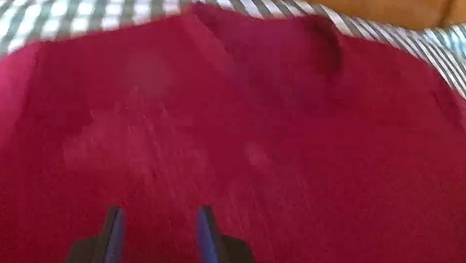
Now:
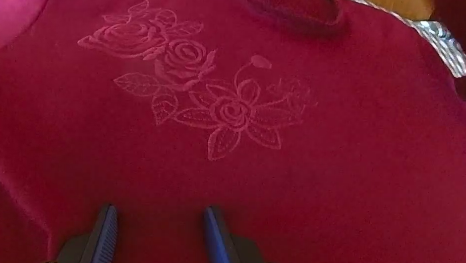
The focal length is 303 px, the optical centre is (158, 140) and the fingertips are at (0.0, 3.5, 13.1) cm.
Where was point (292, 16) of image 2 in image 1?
[292, 68]
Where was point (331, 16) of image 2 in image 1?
[335, 65]
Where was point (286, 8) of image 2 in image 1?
[285, 62]
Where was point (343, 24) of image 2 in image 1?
[347, 68]
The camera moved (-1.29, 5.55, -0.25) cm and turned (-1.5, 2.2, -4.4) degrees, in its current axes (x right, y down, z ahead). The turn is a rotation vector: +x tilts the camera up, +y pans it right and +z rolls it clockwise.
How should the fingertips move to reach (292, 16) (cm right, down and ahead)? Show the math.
In image 1: (292, 68)
Lens distortion: too large to triangulate
Depth: about 20.7 cm
Right of the camera: about 10.5 cm
Down from the camera: about -9.7 cm
From the fingertips = (right, down, depth) - fingertips = (10.5, -9.7, 20.7) - (0.0, 3.5, 13.1) = (10.5, -13.2, 7.6) cm
Would closing now pinch that exact spot? no
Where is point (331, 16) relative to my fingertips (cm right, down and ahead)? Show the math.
In image 1: (335, 65)
Lens distortion: too large to triangulate
Depth: about 22.8 cm
Right of the camera: about 15.9 cm
Down from the camera: about -11.3 cm
From the fingertips = (right, down, depth) - fingertips = (15.9, -11.3, 22.8) - (0.0, 3.5, 13.1) = (15.9, -14.8, 9.7) cm
Would closing now pinch that exact spot? no
